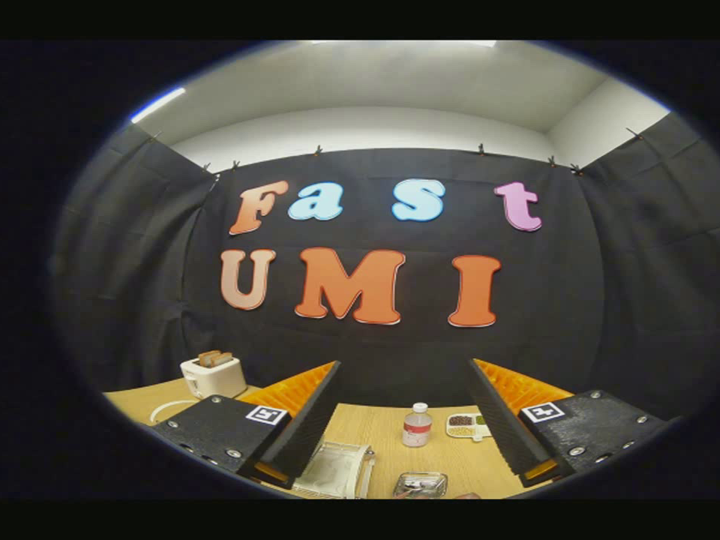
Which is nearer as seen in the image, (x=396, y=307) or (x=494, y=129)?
(x=396, y=307)

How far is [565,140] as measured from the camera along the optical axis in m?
1.300

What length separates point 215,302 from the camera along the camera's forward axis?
2.838 feet

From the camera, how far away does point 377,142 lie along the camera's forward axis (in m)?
1.517

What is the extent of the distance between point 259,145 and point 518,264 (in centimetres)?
194.1

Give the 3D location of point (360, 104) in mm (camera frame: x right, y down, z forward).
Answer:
(-74, -1602, 1633)

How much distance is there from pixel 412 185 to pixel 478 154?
1.123 feet

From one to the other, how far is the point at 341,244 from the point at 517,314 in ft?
2.067

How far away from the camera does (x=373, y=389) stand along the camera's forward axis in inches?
26.65

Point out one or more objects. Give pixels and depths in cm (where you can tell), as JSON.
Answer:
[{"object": "small shiny metal basket", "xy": [421, 484]}, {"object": "white cap", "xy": [421, 407], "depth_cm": 41.0}, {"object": "white toaster", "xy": [214, 376], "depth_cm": 53.7}, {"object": "wooden table", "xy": [381, 435], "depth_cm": 51.0}, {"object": "white dish rack", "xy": [355, 470]}, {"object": "divided snack dish", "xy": [466, 425], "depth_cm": 48.3}]

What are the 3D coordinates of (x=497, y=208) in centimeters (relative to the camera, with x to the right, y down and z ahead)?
(47.1, -25.7, 73.8)

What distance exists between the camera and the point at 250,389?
697 millimetres

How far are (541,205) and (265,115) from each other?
2.270 m

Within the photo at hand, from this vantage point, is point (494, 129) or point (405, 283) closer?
point (405, 283)

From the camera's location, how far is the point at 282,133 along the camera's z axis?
1593mm

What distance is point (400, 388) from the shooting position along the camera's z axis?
2.180 ft

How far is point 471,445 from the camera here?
399 millimetres

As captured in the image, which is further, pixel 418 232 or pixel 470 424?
pixel 418 232
